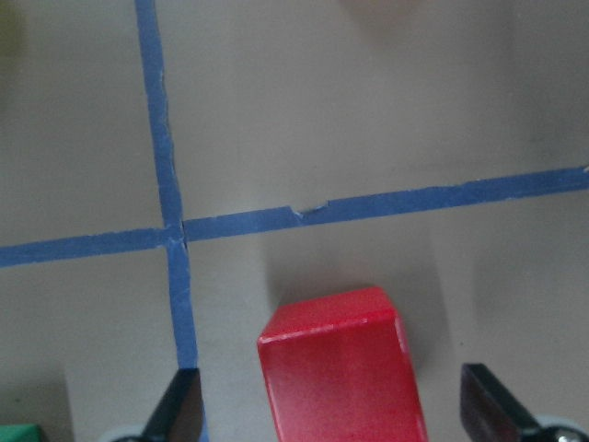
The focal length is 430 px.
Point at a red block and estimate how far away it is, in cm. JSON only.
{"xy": [340, 368], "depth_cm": 14.0}
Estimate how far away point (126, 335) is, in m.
0.198
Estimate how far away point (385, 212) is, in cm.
18.5
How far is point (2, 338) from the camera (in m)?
0.204
